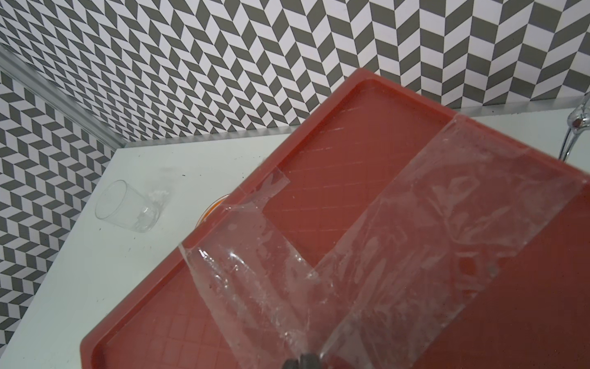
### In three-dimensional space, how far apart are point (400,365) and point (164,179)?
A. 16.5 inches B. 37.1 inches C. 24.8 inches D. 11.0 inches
C

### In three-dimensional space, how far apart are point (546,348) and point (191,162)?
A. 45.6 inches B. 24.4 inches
B

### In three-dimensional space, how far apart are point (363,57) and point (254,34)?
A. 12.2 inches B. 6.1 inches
B

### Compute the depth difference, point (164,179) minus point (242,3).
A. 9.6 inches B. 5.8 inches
A

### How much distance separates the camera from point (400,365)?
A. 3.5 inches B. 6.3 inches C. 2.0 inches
A

